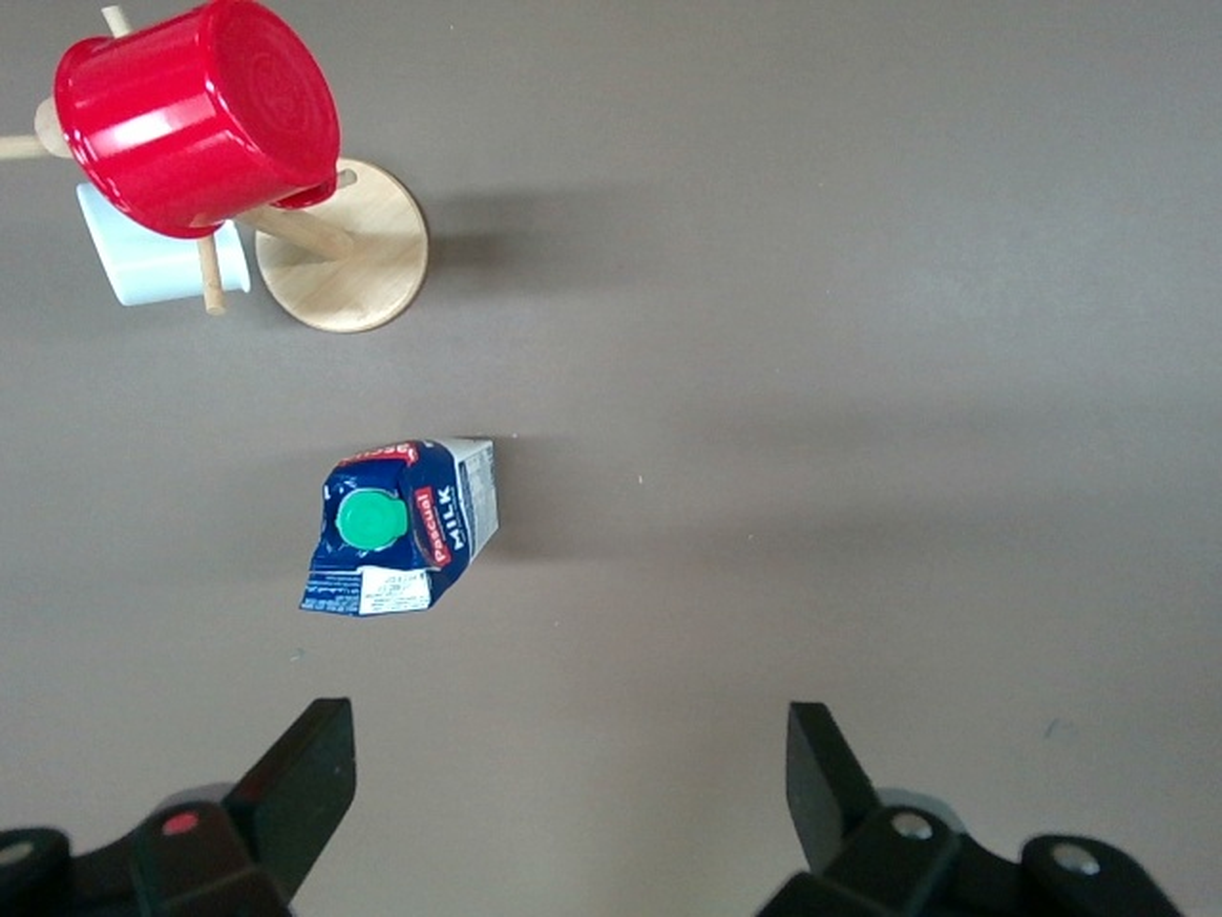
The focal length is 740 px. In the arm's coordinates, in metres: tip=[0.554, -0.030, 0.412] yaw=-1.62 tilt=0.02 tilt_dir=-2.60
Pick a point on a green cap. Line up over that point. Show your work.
Green cap: pixel (371, 520)
Going straight down, the gripper lands at: (599, 491)
Gap right in the picture ≈ -0.116 m
Gap up in the picture ≈ 0.013 m, after correcting for the viewing angle (in raw pixels, the point is below the landing spot)
Picture right, in the arm's axes = (cos(yaw), sin(yaw)) = (cos(-1.62), sin(-1.62)) = (-0.049, -0.999)
Picture up, in the arm's axes = (-sin(yaw), cos(yaw)) = (0.999, -0.049)
Move = gap right * picture right + gap up * picture up = -0.116 * (-0.049, -0.999) + 0.013 * (0.999, -0.049) = (0.019, 0.115) m
Goal = tip + move = (0.554, -0.030) + (0.019, 0.115) = (0.573, 0.085) m
Length of the move = sqrt(0.019^2 + 0.115^2) = 0.117 m
Already lined up (within 0.02 m)? 0.117 >= 0.02, so no
